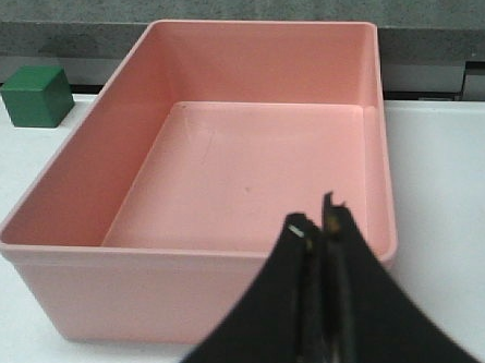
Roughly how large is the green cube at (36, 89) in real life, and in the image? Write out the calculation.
True span ~ 6.7 cm
Endpoints: (36, 67), (36, 126)
Apparent span = 126 - 67 = 59 px
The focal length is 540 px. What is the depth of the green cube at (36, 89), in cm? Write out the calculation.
Depth = focal length * true span / apparent span = 540 * 6.7 / 59 = 61.3 cm
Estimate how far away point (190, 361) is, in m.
0.065
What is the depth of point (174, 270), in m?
0.318
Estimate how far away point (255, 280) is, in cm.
8.5
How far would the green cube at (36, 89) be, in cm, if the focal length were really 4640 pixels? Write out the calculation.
Depth = focal length * true span / apparent span = 4640 * 6.7 / 59 = 526.9 cm
